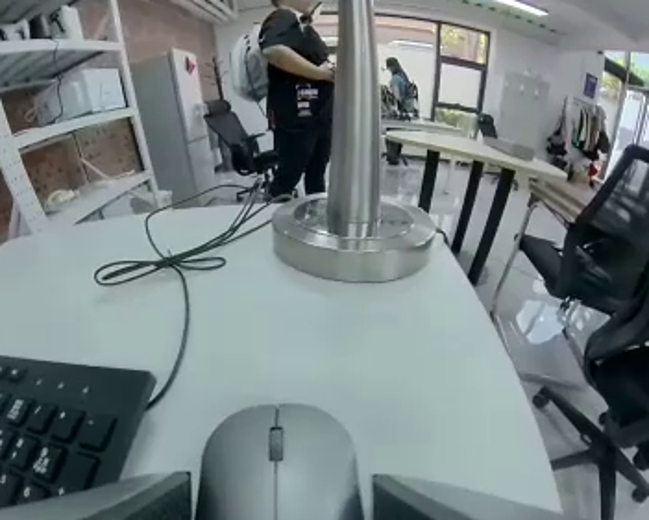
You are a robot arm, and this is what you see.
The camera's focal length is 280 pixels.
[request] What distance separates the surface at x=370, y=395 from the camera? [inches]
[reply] Along the camera's viewing axis, the surface at x=370, y=395 is 5.7 in out.
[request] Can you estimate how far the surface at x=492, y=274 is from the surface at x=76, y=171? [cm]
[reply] The segment joining the surface at x=76, y=171 and the surface at x=492, y=274 has a length of 300.3 cm.
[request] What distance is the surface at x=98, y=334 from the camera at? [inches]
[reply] In camera coordinates, the surface at x=98, y=334 has a depth of 6.6 in.
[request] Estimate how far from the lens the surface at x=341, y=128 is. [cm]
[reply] Looking through the camera, the surface at x=341, y=128 is about 21.4 cm away.
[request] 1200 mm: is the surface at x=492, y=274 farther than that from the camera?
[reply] yes
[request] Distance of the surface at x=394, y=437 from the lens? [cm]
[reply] The depth of the surface at x=394, y=437 is 12.4 cm.
